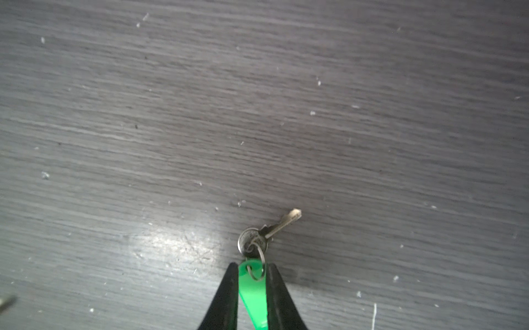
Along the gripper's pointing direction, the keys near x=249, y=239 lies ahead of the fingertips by 1.5 centimetres.
